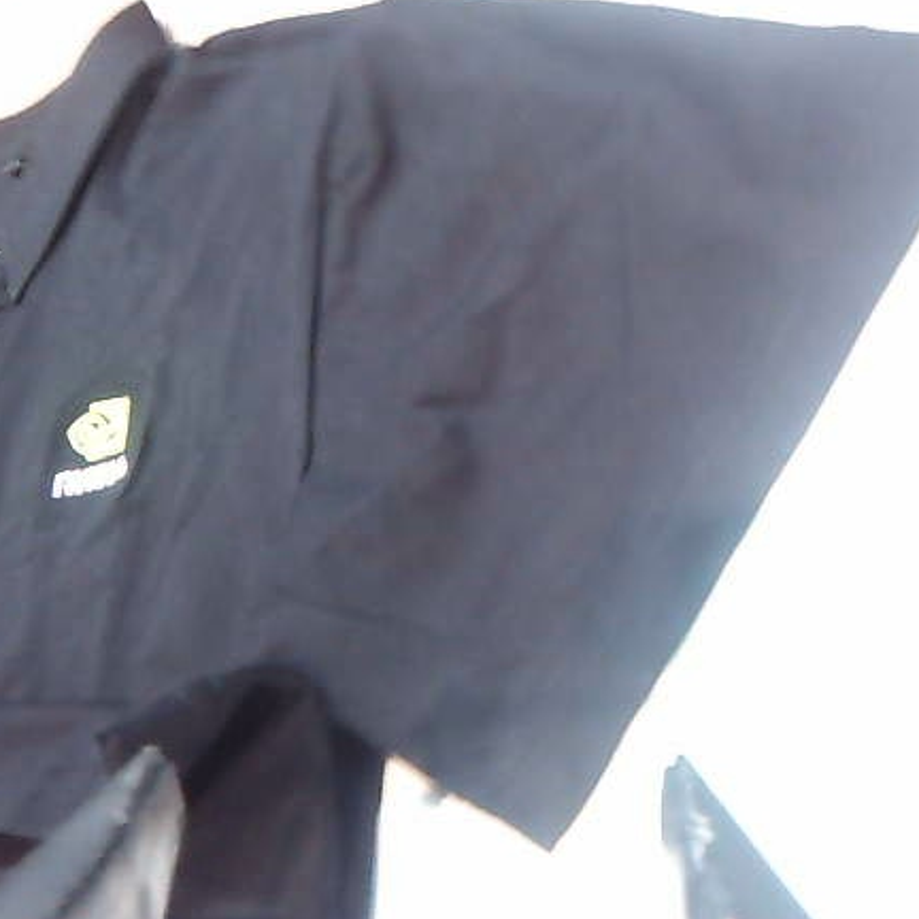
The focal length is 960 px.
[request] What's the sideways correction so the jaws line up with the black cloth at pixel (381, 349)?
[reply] Left 3.0 cm.
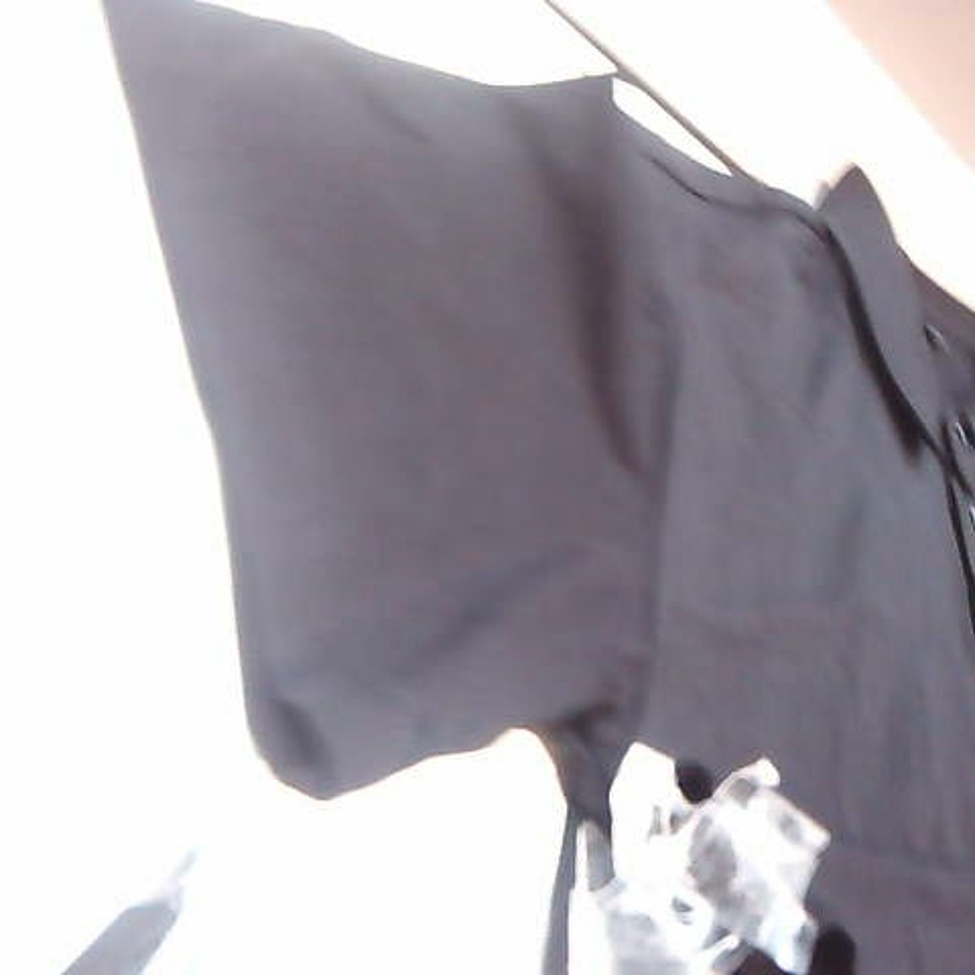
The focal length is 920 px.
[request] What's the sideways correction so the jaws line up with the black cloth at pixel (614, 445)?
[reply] Right 4.1 cm.
